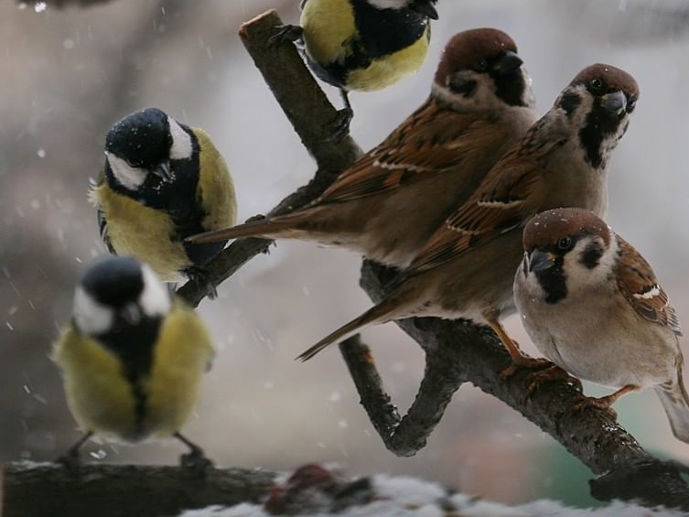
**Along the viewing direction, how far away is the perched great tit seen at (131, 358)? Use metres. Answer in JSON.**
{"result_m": 0.575}

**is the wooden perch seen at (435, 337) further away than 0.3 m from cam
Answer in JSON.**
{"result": true}

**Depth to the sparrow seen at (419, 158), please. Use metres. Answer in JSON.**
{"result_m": 0.598}

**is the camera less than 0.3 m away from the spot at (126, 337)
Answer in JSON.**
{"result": false}

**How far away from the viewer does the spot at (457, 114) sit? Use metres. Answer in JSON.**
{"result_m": 0.599}

